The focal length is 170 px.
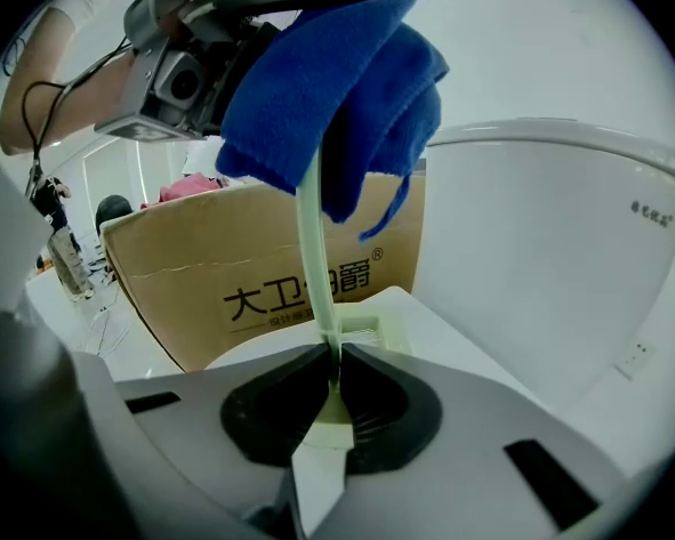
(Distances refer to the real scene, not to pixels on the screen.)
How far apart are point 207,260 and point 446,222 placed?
42.4 cm

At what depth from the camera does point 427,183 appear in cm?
25.5

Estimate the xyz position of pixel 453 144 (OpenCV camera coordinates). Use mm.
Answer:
(167, -176, 183)

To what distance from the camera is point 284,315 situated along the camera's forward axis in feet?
1.329

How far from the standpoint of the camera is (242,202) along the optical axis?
262 millimetres

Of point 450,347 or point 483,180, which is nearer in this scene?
point 483,180

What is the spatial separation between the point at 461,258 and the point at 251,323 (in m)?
0.445

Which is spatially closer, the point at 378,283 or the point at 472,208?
the point at 472,208

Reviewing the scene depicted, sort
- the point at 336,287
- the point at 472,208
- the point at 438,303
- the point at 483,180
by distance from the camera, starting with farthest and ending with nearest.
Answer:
the point at 336,287, the point at 438,303, the point at 472,208, the point at 483,180

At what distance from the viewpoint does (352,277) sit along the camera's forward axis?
0.422 m

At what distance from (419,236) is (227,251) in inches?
18.31

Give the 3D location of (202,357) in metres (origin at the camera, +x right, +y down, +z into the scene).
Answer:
(-0.352, 0.237, 0.357)

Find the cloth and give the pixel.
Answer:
[335, 83]

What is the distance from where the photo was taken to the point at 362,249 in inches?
15.70

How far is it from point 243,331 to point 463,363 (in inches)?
17.26

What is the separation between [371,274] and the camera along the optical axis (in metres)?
0.438

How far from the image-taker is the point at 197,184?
32.1 centimetres

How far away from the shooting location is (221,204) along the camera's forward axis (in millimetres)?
247
